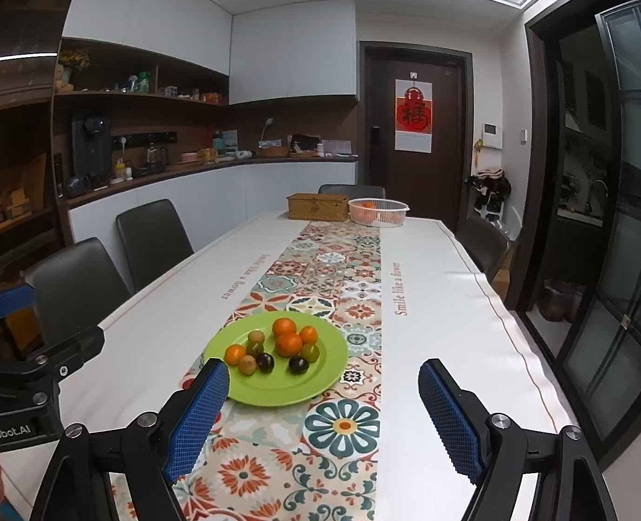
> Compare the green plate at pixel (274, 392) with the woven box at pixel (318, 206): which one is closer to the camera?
The green plate
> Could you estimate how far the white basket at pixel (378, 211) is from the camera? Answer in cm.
111.6 centimeters
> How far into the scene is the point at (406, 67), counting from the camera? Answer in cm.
205.2 centimeters
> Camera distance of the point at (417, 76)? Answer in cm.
206.3 centimeters
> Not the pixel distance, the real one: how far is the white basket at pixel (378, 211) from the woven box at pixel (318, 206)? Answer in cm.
25.9 centimeters
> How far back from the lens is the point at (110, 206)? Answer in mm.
954 millimeters
